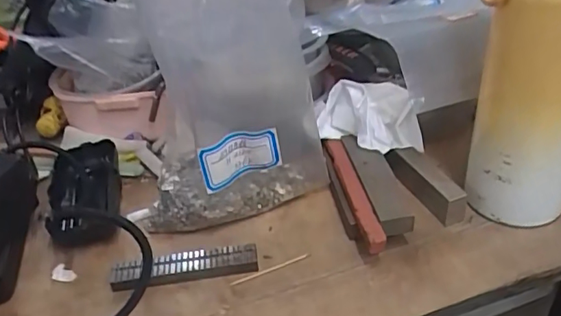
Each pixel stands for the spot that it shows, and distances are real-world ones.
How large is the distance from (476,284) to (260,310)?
0.139m

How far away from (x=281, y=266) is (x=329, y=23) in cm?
18.9

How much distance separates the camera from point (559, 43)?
0.288m

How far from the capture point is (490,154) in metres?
0.350

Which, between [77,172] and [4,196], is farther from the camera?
[77,172]

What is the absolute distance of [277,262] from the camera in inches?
14.11

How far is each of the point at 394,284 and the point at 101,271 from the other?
20.0 centimetres

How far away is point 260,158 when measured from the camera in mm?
366

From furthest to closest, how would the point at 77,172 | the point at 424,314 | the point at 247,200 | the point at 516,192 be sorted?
the point at 77,172 > the point at 247,200 > the point at 516,192 > the point at 424,314

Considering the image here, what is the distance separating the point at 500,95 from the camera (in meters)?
0.323

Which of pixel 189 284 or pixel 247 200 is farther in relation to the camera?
pixel 247 200

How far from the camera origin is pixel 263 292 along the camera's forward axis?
33.7 centimetres

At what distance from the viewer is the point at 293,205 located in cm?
40.5

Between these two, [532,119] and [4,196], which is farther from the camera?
[4,196]

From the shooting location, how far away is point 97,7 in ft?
1.427

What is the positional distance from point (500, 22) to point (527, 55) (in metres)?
0.025

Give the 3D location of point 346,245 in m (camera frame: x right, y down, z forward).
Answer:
(0.047, 0.062, 0.365)

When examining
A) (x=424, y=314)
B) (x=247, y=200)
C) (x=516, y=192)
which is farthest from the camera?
(x=247, y=200)

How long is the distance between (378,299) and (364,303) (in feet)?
0.034

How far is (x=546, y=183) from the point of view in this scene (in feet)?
1.134

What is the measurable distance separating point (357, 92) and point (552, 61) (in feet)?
0.497

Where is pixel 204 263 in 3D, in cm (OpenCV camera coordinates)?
(-5.2, 7.2, 35.3)

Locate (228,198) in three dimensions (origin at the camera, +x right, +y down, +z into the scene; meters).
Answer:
(-0.039, 0.030, 0.390)
